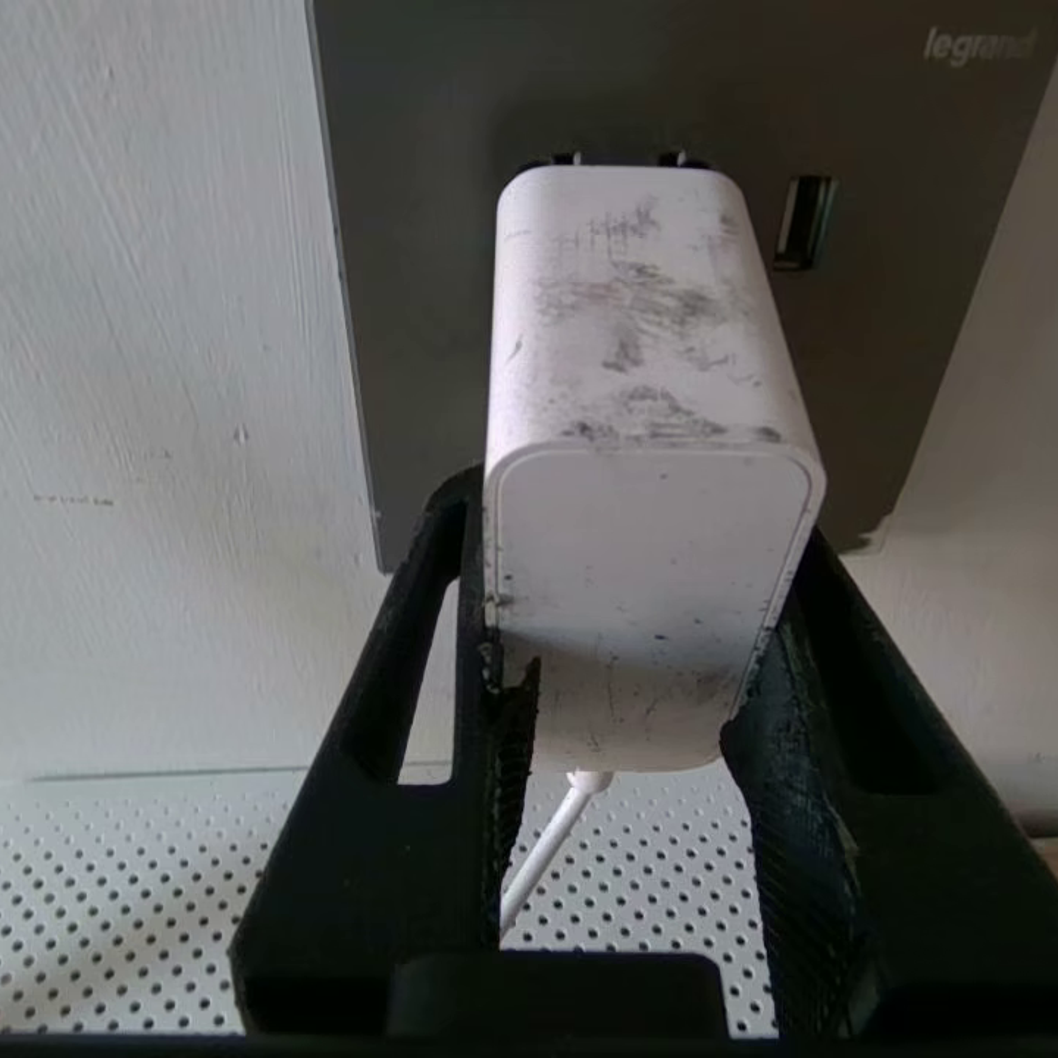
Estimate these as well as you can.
Question: Need to know how long the white adapter is before moving on. Use a full sentence.
Answer: At its longest, the white adapter measures roughly 70 millimetres.

Question: How wide is the white adapter, so I know how far to open the claw? Use a full sentence.
Answer: To fit around the white adapter, the fingers should spread 29 millimetres.

Question: Camera-to-white adapter range? Use a full sentence.
Answer: The estimated depth of the white adapter from the camera is 83 millimetres.

